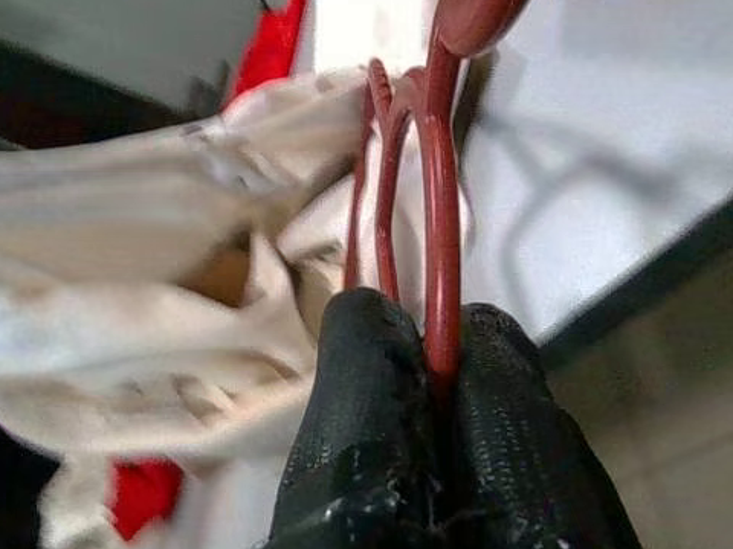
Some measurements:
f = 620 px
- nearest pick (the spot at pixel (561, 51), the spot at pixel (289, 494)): the spot at pixel (289, 494)
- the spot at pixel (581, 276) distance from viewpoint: 163 millimetres
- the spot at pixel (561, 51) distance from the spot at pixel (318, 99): 111 millimetres
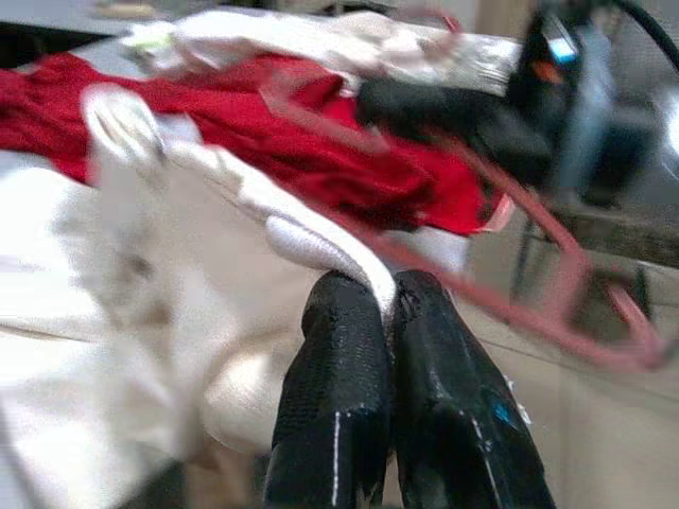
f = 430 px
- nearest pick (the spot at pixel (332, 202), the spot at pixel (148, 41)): the spot at pixel (332, 202)
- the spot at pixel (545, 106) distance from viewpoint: 194 millimetres
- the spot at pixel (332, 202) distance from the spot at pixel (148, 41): 539 millimetres
